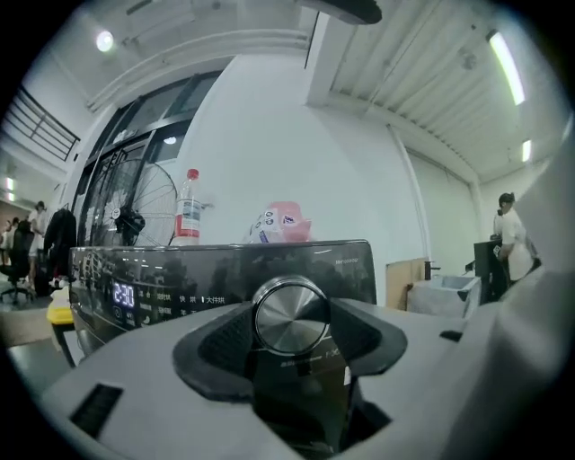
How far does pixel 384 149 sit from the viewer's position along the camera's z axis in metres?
1.173

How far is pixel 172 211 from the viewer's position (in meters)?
0.782

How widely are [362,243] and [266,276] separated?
107 millimetres

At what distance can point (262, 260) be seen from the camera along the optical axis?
0.114 meters

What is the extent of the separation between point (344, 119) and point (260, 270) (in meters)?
1.764

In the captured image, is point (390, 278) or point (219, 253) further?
point (390, 278)

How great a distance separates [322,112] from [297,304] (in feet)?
5.627

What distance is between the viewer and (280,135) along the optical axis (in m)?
1.015

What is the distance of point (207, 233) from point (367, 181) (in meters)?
1.328

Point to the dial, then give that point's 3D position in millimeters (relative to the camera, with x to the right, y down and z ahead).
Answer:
[288,315], at (-1, 60, 88)

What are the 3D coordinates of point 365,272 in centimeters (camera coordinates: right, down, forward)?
(8.1, 4.4, 13.2)

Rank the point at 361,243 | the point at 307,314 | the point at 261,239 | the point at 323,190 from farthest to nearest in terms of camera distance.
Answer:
the point at 323,190 > the point at 261,239 > the point at 361,243 > the point at 307,314

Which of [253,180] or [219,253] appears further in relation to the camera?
[253,180]

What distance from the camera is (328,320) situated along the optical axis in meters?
0.091

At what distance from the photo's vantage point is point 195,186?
1.006ft

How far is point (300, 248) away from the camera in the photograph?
0.409 feet

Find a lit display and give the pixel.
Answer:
(123, 294)

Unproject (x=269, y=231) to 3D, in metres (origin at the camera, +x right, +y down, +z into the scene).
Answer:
(-0.053, -0.002, 0.360)

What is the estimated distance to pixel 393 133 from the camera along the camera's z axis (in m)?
1.243
